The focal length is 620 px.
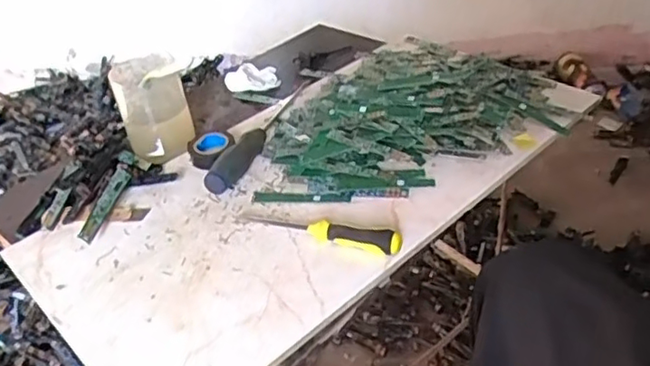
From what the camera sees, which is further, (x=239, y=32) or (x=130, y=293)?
(x=239, y=32)

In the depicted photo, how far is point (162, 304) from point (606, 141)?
93.8 cm

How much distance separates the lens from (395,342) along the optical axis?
0.981 metres

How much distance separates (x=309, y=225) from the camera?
57.0 centimetres

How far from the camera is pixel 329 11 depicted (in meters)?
1.347

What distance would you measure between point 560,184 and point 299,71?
57.0 cm

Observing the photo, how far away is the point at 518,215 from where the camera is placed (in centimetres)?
109.9

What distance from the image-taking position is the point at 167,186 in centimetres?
64.9

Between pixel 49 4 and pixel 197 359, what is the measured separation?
1.263m

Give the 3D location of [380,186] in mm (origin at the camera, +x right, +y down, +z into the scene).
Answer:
(54, 3, 609)

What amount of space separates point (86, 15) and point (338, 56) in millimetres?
904

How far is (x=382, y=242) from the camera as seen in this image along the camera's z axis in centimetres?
53.6

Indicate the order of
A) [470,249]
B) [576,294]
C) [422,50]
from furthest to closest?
[470,249]
[422,50]
[576,294]

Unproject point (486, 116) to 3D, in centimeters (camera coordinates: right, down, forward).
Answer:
(16.9, -7.0, 65.2)

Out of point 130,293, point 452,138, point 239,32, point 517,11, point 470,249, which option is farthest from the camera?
point 239,32

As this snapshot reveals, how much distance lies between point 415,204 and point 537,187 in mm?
612

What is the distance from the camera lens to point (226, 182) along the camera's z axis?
0.612 m

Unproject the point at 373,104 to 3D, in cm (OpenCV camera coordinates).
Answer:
(5.2, -8.4, 66.7)

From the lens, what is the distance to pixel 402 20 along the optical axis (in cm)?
137.1

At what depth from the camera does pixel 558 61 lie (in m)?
1.238

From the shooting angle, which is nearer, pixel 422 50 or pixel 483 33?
pixel 422 50

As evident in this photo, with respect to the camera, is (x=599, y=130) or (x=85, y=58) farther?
(x=85, y=58)

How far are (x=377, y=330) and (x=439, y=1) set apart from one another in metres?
0.730
